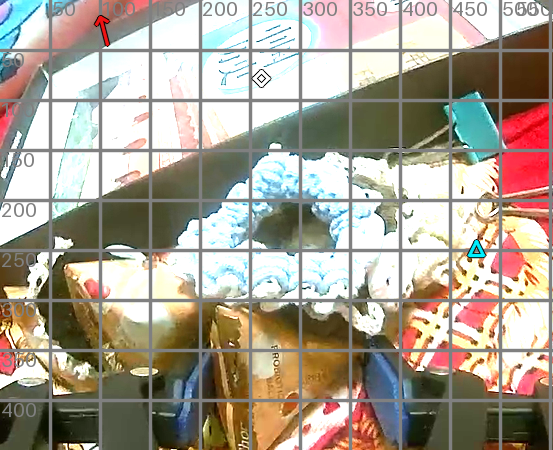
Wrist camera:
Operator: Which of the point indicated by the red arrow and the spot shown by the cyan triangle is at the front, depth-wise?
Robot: the spot shown by the cyan triangle
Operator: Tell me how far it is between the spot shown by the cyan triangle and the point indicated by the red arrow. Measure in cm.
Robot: 46.7 cm
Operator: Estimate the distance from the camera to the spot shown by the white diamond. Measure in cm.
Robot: 29.7 cm
